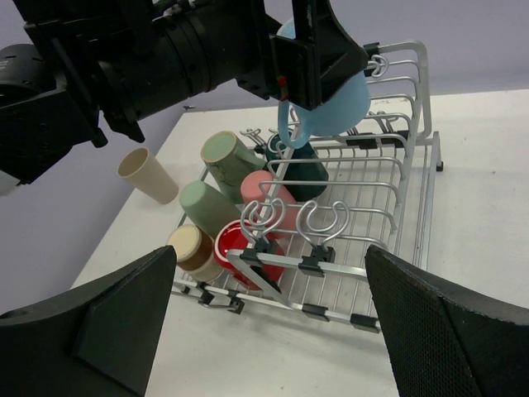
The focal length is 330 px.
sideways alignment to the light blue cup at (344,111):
Right by 0.073 m
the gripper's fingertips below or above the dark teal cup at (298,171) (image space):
Below
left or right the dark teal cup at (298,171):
Right
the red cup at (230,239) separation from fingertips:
0.331 m
